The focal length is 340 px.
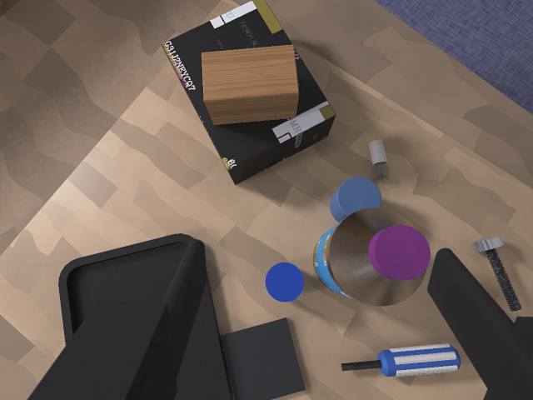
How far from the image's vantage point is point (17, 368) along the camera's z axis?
321 mm

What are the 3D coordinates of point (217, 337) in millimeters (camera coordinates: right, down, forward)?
(-44, 125, 309)

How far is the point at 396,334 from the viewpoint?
0.317m

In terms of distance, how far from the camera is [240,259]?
334 mm

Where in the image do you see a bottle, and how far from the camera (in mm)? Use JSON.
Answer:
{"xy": [370, 257], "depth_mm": 196}

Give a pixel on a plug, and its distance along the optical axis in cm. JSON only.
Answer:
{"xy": [378, 159], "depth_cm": 33.8}

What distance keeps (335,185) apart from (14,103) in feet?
1.180

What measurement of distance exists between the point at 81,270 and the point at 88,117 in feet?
0.534

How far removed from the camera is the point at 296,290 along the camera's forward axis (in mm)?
282

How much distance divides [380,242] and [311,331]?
167 millimetres

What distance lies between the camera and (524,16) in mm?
1225

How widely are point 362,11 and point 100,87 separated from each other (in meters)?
0.304

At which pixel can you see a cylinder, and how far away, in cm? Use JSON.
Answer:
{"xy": [284, 281], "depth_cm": 28.4}

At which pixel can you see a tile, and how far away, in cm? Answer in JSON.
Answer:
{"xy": [263, 361], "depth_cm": 31.0}

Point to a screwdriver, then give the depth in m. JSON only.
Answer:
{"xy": [412, 360], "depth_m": 0.291}

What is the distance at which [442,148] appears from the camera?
35.2cm

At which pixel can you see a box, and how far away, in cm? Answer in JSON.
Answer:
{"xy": [258, 136], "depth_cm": 30.1}

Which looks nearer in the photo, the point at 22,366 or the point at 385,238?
the point at 385,238

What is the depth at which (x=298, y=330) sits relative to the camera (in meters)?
0.320

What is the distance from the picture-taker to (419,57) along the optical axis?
374 mm

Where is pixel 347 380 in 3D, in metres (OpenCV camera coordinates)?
(0.073, 0.163, 0.310)

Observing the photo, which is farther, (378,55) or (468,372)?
(378,55)

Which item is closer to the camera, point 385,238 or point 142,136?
point 385,238
